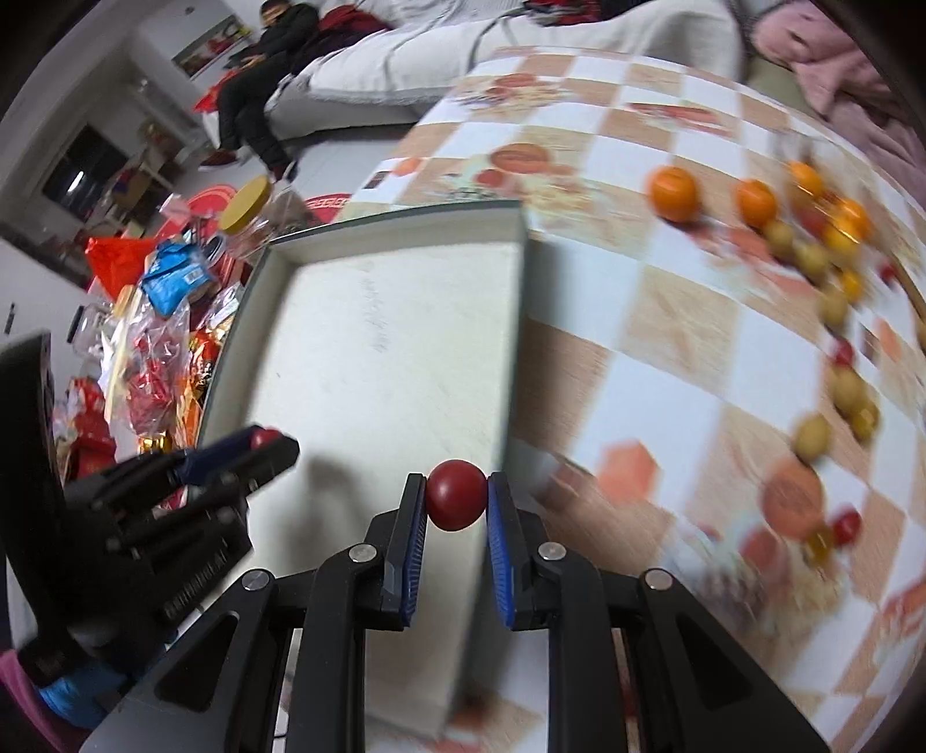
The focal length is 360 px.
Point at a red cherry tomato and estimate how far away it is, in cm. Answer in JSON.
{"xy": [458, 487], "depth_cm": 10.6}
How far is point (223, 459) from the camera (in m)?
0.156
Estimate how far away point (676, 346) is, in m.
0.160
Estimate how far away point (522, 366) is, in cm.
18.6
